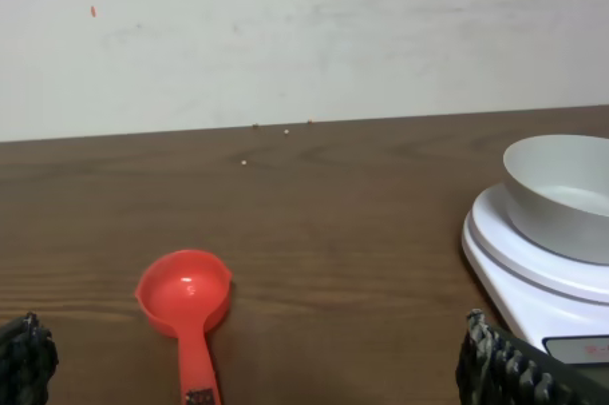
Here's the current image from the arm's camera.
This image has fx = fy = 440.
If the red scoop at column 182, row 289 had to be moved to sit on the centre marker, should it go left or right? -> right
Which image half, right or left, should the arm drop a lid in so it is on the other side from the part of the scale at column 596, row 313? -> left
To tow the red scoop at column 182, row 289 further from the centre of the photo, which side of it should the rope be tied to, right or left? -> left
